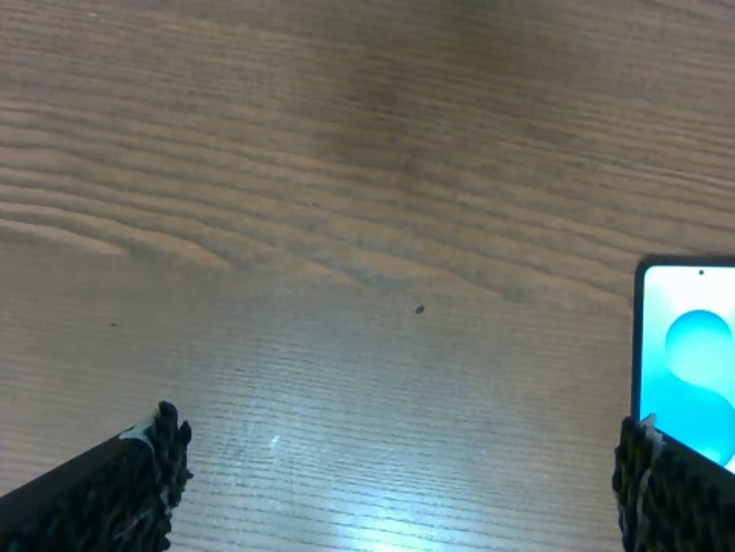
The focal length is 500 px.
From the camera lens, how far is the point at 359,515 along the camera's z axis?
0.974 ft

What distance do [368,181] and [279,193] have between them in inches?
2.07

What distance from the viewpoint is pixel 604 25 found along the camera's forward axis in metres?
0.29

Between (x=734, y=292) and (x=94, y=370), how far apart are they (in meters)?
0.38

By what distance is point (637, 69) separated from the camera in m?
0.29

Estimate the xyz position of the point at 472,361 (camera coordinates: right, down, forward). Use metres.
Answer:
(0.063, 0.051, 0.296)

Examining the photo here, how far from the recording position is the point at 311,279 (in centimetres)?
29.7

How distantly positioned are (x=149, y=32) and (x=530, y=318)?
11.04 inches

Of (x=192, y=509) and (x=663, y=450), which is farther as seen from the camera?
(x=192, y=509)

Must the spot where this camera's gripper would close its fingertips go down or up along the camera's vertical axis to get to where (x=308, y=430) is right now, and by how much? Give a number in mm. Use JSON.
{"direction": "down", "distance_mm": 57}

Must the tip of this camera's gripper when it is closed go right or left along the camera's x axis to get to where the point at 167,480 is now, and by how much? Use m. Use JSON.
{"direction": "left", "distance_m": 0.045}

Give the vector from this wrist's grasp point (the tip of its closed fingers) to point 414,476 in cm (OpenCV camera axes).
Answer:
(2.2, 8.6, 20.1)

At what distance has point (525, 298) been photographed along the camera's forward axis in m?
0.29

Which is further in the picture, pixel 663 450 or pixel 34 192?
pixel 34 192

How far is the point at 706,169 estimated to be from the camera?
29.2cm

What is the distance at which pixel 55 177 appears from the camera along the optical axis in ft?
0.98

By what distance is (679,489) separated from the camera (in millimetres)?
79

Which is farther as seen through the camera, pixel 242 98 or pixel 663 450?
pixel 242 98

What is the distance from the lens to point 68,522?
73mm

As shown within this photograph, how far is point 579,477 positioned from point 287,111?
283 mm

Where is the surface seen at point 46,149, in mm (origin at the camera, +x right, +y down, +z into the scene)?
(-184, -73, 299)

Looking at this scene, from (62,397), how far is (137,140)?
0.15 m

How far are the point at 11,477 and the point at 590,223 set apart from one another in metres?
0.37

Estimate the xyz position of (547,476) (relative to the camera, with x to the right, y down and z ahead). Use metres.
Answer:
(0.110, 0.122, 0.295)

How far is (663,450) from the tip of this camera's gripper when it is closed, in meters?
0.05
